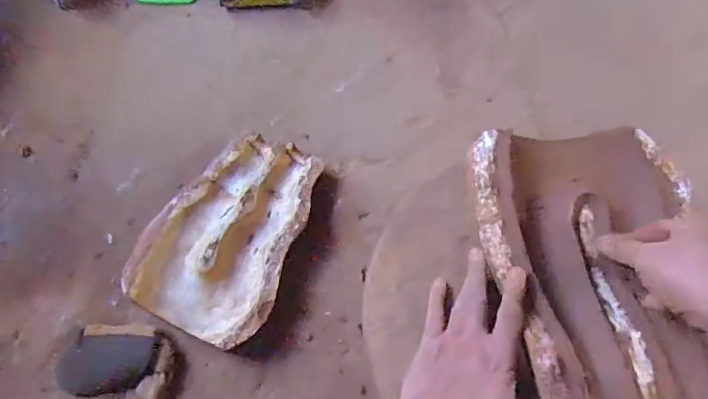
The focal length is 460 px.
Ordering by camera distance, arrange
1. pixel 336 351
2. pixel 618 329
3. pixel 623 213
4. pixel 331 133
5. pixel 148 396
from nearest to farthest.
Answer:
1. pixel 618 329
2. pixel 623 213
3. pixel 148 396
4. pixel 336 351
5. pixel 331 133

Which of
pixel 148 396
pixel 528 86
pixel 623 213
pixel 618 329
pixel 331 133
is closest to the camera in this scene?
pixel 618 329

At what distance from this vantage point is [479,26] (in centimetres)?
106.3

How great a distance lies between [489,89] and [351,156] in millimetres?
354

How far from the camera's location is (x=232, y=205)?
74.4cm

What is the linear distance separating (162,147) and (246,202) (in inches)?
10.84

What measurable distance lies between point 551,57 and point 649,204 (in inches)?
25.16

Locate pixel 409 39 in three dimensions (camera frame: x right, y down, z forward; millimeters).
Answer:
(119, -350, 1015)

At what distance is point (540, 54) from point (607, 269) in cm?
70.7

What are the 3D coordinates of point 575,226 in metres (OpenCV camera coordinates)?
(0.217, 0.026, 0.474)

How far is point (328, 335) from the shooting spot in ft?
2.403

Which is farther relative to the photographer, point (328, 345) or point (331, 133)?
point (331, 133)

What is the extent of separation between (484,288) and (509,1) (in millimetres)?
869

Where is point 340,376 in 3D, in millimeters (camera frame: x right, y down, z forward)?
(-21, 269, 707)

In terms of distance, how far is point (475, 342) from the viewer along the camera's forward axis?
1.407 ft

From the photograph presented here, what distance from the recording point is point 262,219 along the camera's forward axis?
0.757 m

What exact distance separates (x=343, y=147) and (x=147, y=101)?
1.379ft

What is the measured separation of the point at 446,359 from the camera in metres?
0.430

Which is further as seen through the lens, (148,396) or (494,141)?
(148,396)

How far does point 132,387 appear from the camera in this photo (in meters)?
0.619

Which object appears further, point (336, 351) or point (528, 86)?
point (528, 86)

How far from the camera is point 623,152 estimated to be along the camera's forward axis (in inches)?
20.52

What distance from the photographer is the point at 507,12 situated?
3.546ft
